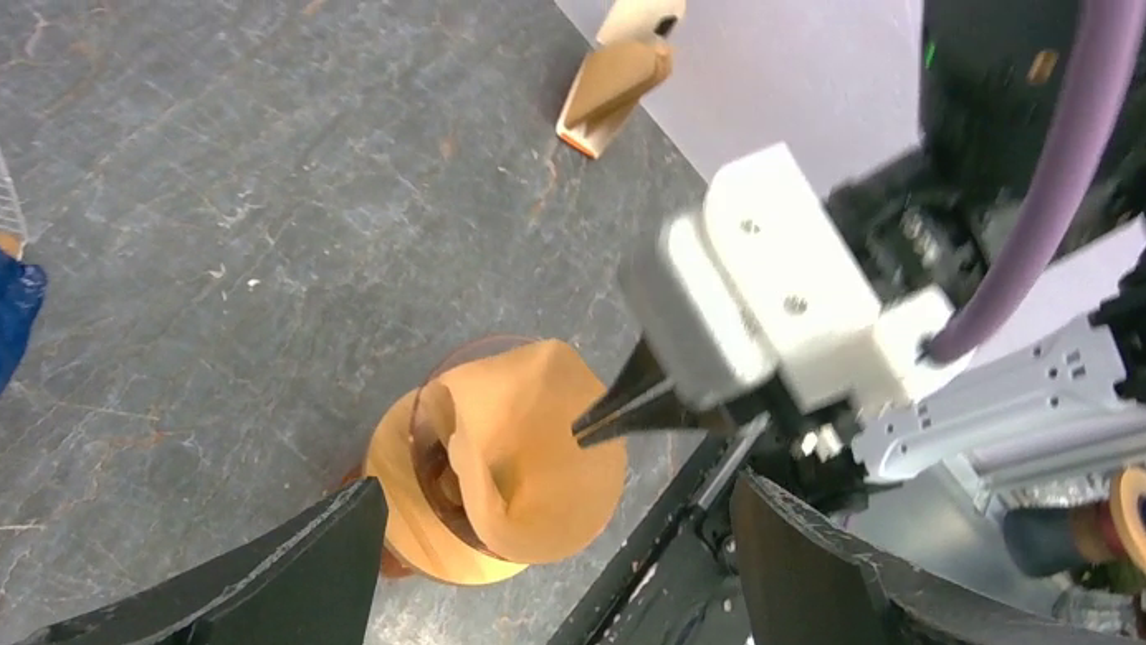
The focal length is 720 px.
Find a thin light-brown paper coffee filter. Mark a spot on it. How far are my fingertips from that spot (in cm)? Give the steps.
Where the fingertips would meet: at (556, 488), depth ~ 14.9 cm
Thin light-brown paper coffee filter: at (503, 406), depth ~ 36.2 cm
Forward = object depth - fingertip depth = 36.2 - 14.9 = 21.3 cm
Right of the fingertips ~ -2.9 cm
Down from the fingertips ~ -1.5 cm
Total distance = sqrt(forward**2 + right**2 + down**2) = sqrt(21.3**2 + (-2.9)**2 + (-1.5)**2) = 21.5 cm
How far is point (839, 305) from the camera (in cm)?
15.6
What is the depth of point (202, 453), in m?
0.475
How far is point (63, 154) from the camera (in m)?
0.495
